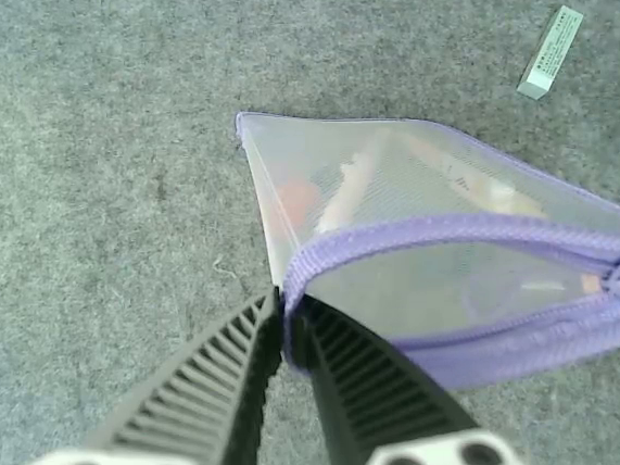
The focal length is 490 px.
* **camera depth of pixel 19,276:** 303 millimeters
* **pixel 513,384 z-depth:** 303 millimeters
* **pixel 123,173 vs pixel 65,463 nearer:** Pixel 65,463
